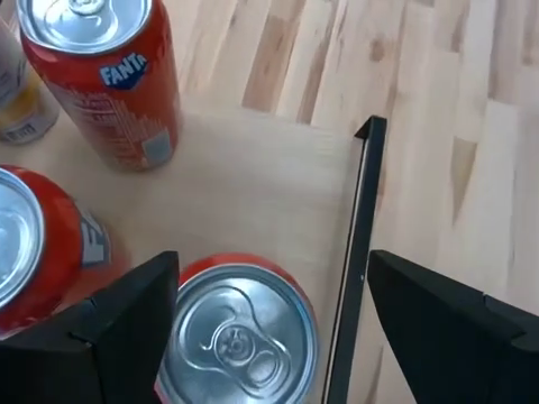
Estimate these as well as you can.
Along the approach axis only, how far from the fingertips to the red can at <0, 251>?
11 mm
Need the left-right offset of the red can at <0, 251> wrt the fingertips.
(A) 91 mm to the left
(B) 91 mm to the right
(A) 91 mm to the left
